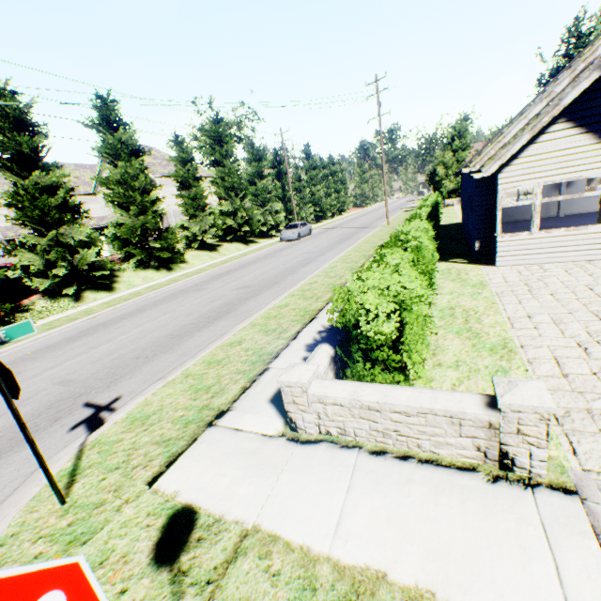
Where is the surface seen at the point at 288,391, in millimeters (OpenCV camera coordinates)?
(-158, 1217, 4035)

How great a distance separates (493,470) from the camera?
10.5 feet

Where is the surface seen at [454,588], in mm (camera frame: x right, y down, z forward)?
(1190, 2230, 2328)

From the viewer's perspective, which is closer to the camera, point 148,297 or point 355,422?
point 355,422

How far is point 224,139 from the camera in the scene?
28.2 m

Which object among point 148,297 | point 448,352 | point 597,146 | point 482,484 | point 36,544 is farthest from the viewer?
point 148,297

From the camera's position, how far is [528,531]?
8.58ft

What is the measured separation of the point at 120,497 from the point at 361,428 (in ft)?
10.1

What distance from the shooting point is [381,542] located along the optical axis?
8.93 feet

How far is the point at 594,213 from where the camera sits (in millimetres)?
16578

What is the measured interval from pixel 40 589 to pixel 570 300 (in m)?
9.26

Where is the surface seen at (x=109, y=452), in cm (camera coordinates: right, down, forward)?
(-287, 228, 452)

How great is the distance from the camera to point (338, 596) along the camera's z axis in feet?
7.88

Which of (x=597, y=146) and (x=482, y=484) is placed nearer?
(x=482, y=484)

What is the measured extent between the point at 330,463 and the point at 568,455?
2633mm

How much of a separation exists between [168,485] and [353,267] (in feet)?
37.4

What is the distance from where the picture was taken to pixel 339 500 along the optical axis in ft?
10.4

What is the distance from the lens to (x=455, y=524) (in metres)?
2.76

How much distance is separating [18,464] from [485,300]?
10.0 metres

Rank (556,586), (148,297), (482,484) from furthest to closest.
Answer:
1. (148,297)
2. (482,484)
3. (556,586)

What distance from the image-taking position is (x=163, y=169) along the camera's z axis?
31.8 m

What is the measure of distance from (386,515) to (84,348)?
1013 cm

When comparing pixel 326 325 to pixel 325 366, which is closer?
pixel 325 366
